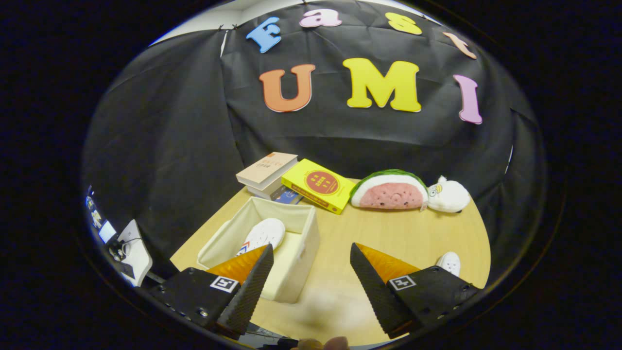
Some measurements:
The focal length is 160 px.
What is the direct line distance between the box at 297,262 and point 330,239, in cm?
21.9cm.

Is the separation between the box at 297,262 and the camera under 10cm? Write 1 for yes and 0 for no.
0

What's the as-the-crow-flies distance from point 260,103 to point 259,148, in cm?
32.6cm.

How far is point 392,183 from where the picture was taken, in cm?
47.2cm.

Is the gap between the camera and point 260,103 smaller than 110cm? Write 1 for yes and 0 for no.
1

